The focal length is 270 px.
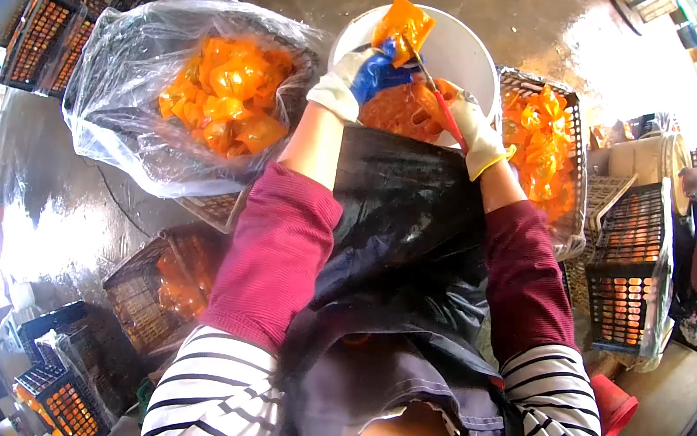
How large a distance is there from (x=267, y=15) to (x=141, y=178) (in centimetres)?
37.2

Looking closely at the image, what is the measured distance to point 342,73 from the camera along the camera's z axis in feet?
0.983

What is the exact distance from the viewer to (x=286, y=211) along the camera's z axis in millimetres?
268

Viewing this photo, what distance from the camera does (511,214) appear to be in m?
0.284

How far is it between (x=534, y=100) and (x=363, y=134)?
536 millimetres

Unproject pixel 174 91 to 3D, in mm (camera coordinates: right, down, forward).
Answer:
(-409, -296, 484)

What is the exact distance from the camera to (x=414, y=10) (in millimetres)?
277

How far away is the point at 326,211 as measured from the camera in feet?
0.943

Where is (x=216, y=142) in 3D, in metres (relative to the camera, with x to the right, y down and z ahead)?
(-0.284, -0.161, 0.513)

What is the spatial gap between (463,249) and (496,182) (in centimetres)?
13.0

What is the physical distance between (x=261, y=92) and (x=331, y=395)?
0.552 metres

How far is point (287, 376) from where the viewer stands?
167 mm

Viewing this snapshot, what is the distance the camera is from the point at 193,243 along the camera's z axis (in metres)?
0.690

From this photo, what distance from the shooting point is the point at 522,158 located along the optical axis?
0.573 m

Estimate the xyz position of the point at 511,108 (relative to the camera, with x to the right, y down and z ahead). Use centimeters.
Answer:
(41.5, -27.5, 55.2)

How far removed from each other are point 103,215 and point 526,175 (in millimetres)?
1557

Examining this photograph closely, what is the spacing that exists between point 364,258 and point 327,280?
6.0cm

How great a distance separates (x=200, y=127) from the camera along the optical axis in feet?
1.713
